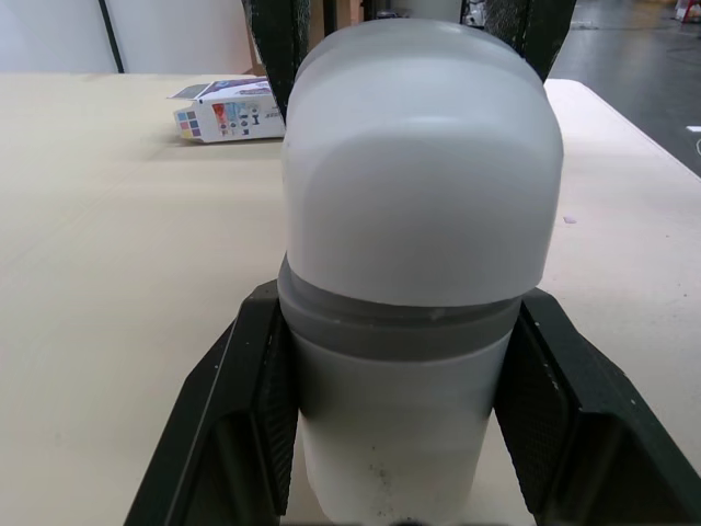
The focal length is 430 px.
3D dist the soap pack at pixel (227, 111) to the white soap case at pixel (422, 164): 13 inches
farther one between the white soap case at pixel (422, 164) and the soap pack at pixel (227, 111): the soap pack
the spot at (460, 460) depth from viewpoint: 3 inches
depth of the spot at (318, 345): 3 inches
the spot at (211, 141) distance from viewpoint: 14 inches
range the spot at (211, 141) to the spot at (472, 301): 14 inches
